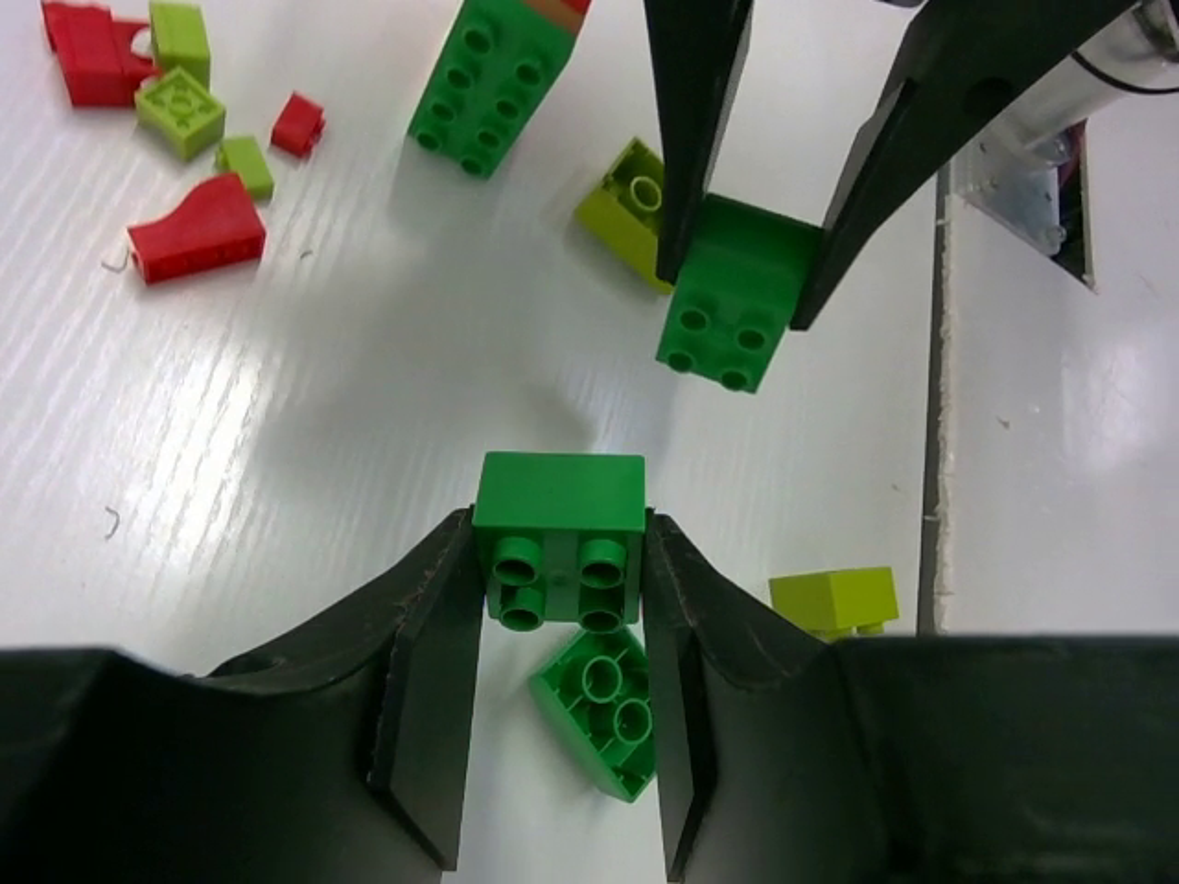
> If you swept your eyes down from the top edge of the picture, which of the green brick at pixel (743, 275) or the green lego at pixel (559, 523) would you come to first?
The green brick
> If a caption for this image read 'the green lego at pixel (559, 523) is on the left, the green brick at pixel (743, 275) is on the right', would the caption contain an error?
No
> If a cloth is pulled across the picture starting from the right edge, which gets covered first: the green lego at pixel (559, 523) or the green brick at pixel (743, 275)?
The green brick
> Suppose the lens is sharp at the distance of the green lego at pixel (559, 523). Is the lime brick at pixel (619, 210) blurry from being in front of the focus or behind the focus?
Behind the focus
